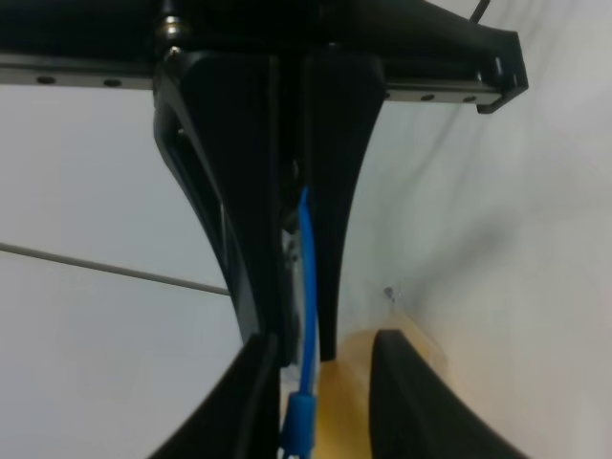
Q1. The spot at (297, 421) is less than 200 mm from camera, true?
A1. yes

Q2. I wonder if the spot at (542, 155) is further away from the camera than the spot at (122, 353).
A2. no

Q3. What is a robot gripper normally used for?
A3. It is used to grab, hold and move objects.

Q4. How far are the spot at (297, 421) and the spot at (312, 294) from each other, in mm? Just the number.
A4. 31

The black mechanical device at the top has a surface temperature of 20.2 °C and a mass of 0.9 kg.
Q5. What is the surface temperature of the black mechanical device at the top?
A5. Its surface temperature is 20.2 °C.

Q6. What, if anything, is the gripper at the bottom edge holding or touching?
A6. Seemingly a thin blue cord-like object

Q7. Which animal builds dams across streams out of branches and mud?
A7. The beaver builds dams out of branches and mud.

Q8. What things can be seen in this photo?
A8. There are black gripper fingers at the bottom, a black mechanical device with two long jaws, a thin blue cord-like object, a yellowish-tan object, and a pale grey surface with a thin line across it.

